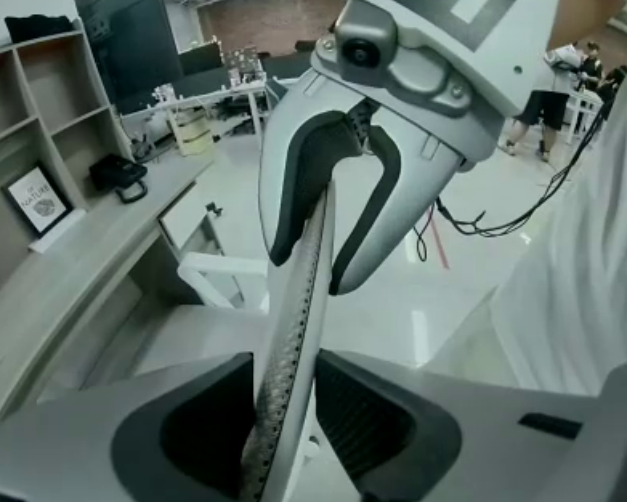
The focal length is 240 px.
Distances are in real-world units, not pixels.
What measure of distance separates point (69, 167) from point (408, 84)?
1.005m

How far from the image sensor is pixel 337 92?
0.111m

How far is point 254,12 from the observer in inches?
133.18

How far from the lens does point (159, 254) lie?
0.682 m

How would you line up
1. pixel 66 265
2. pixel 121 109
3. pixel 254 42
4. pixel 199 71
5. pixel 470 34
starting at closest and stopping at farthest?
pixel 470 34 < pixel 66 265 < pixel 199 71 < pixel 121 109 < pixel 254 42

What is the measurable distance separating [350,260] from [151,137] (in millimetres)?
4402

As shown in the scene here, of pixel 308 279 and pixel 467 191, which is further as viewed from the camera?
pixel 467 191

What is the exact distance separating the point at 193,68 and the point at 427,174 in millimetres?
3093

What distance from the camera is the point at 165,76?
34.47 inches

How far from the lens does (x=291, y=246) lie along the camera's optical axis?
136 mm

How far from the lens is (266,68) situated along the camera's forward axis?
196.2 cm

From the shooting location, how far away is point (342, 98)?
11.1cm

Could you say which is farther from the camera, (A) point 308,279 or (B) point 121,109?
(B) point 121,109

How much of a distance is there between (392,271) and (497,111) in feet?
3.983

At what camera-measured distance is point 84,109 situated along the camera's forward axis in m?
0.553

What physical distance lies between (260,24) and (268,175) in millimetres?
5696

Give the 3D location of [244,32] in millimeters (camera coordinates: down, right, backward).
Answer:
(-4415, -1311, -3670)

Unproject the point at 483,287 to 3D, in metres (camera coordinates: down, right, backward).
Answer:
(0.197, 0.863, -1.114)

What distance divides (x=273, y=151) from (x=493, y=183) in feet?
7.787

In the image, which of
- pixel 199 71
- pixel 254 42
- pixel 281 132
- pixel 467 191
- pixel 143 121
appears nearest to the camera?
pixel 281 132

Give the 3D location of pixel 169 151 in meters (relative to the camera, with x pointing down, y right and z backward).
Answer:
(-1.454, -2.112, -3.012)

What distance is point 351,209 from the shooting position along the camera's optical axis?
168.6 cm

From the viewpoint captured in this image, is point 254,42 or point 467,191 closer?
point 467,191
